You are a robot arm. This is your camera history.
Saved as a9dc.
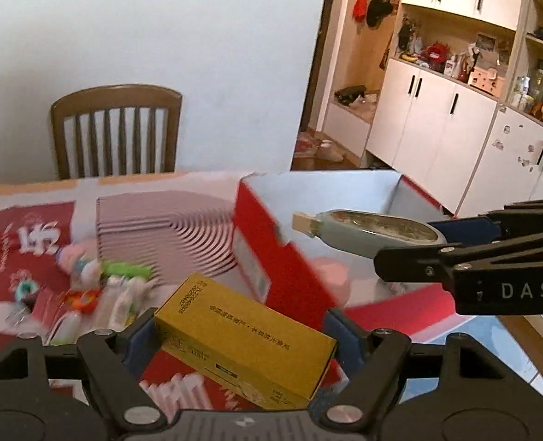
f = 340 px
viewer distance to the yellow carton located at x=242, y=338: 4.7 inches
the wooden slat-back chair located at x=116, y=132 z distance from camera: 44.2 inches
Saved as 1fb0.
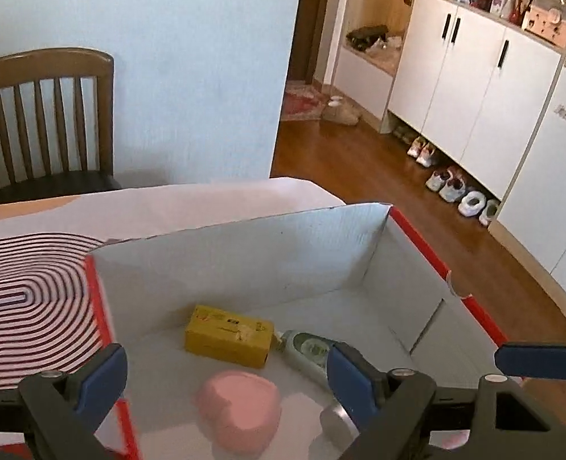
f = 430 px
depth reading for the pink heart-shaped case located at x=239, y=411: 12.0 inches
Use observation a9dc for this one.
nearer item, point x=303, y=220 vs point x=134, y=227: point x=303, y=220
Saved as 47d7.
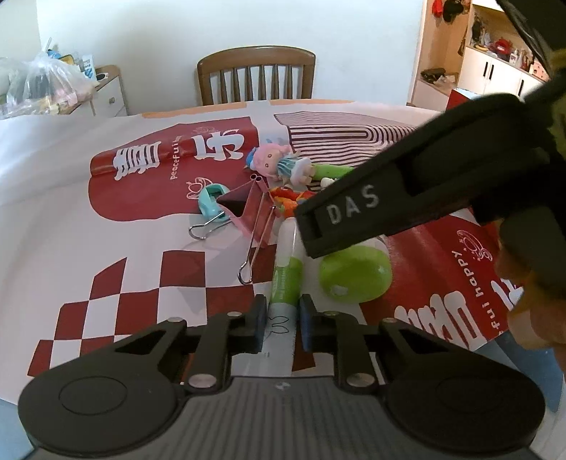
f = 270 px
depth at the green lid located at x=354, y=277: 6.1 inches
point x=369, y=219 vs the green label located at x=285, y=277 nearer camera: point x=369, y=219
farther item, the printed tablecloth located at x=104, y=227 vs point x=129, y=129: point x=129, y=129
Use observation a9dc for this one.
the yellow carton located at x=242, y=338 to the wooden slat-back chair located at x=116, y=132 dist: 47.1 inches
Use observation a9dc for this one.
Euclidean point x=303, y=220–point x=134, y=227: 12.3 inches
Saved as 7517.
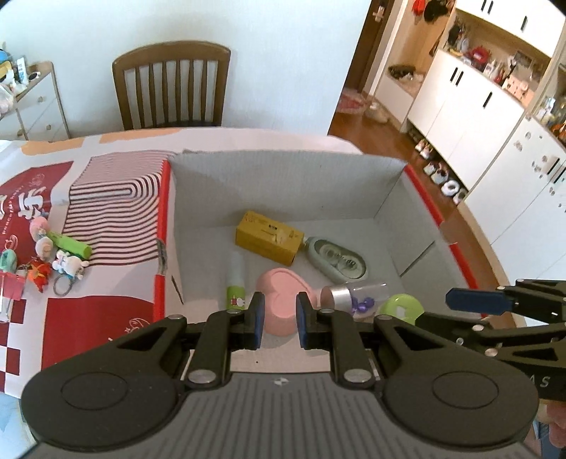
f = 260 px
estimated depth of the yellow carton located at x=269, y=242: 11.3 inches
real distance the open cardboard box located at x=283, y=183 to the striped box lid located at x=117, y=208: 8.8 inches
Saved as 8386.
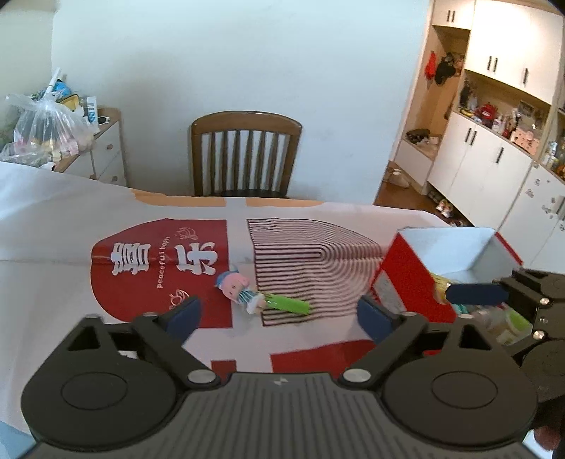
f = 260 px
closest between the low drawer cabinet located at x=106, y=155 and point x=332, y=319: point x=332, y=319
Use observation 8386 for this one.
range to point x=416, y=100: 97.2 inches
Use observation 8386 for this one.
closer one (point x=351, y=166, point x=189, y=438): point x=189, y=438
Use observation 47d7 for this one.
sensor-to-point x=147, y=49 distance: 30.2 inches
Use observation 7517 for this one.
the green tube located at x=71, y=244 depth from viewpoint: 9.8 inches
